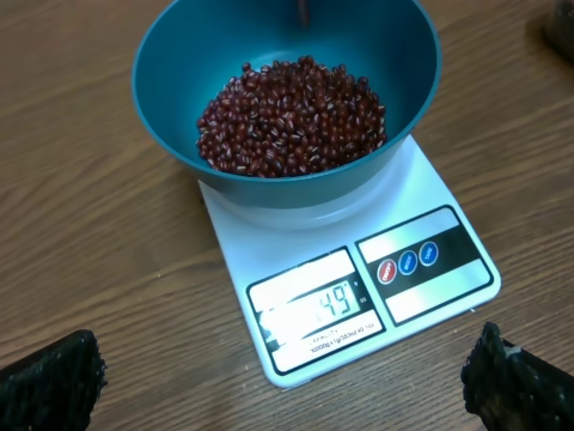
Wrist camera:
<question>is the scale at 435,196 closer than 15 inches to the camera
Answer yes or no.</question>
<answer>yes</answer>
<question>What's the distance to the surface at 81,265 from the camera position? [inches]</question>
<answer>About 10.9 inches from the camera.</answer>
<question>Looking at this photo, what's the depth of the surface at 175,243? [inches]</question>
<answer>Maybe 10.9 inches.</answer>
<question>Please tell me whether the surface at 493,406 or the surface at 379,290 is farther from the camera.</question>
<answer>The farther one is the surface at 379,290.</answer>
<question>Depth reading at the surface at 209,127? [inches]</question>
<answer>The camera is 10.2 inches from the surface at 209,127.</answer>
